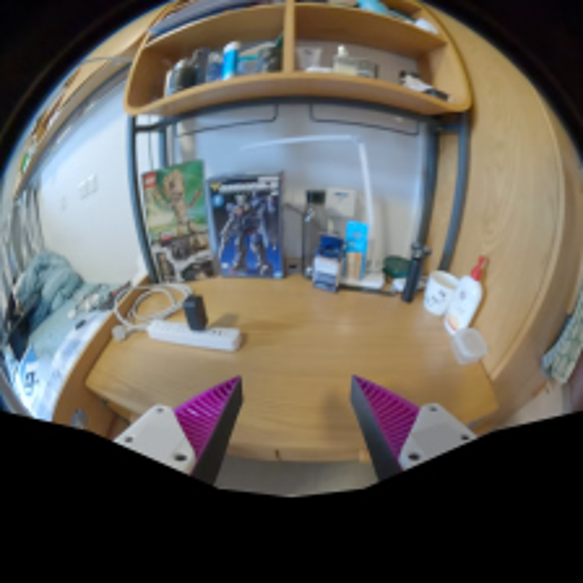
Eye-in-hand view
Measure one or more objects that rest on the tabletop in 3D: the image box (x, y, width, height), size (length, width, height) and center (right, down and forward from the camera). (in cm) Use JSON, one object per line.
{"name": "white power strip", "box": [148, 320, 94, 31], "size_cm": [23.0, 3.5, 2.7], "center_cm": [-21.6, 10.0, 44.8]}

